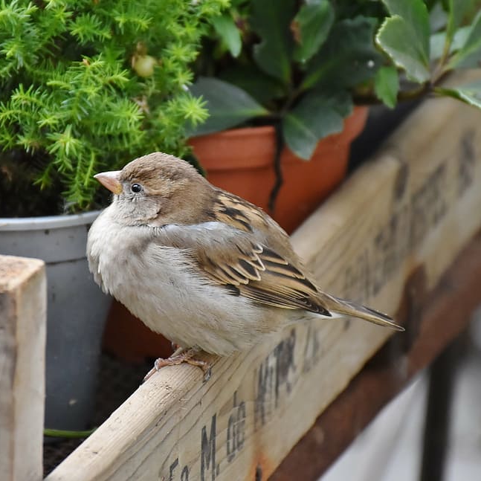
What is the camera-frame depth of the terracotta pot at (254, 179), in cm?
224.3
